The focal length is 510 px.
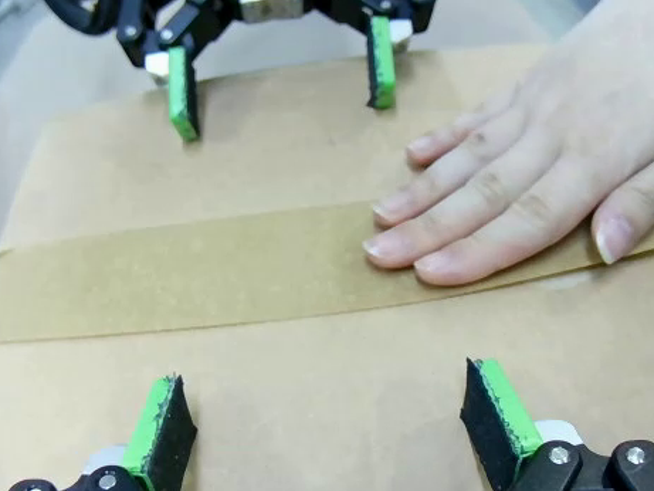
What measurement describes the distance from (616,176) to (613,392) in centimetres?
7.6

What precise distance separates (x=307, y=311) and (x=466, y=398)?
60 mm

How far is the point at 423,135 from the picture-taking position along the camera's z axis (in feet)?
0.690

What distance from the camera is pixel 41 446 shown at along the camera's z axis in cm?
13.9

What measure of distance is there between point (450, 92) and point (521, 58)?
5.2 centimetres

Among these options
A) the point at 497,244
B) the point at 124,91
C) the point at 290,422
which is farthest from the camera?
the point at 124,91

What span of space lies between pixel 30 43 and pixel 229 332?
23.28 inches

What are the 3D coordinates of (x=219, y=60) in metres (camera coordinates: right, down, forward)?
(-0.102, -0.178, 0.471)

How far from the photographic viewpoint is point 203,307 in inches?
6.87

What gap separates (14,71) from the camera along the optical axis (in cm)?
51.0

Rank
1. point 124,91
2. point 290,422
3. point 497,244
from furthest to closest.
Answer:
point 124,91 > point 497,244 > point 290,422

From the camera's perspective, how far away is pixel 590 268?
170mm

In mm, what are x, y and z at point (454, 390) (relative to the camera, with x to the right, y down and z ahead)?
(37, 41, 141)

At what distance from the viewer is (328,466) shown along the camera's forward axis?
5.13 inches

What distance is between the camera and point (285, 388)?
0.148 m

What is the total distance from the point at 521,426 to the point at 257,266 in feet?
0.360

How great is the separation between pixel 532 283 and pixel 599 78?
0.085 meters

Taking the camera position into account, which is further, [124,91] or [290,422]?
[124,91]

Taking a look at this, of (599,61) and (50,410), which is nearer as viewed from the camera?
(50,410)

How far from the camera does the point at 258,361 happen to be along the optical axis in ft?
0.510

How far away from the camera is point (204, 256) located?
0.188 metres

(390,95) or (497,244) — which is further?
(390,95)

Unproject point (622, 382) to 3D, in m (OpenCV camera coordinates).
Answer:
(0.090, 0.041, 0.137)
